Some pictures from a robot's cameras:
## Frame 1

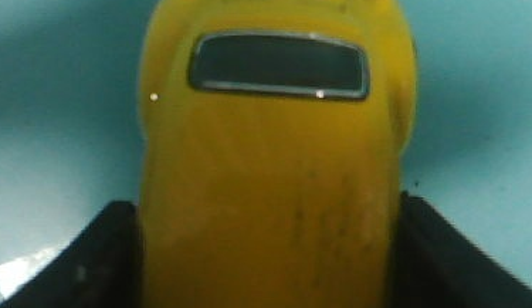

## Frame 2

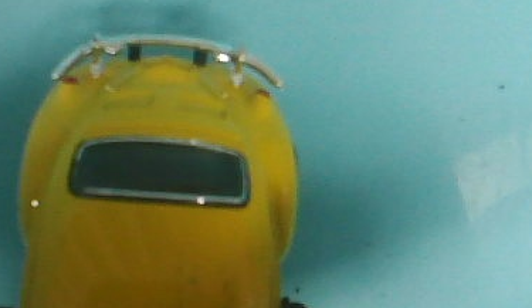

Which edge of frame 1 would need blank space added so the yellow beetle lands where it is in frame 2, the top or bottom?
Top.
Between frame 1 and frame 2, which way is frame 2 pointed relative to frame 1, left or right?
Right.
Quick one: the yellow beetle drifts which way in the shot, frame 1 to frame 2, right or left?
Left.
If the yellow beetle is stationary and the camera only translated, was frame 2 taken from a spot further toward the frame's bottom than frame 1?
No.
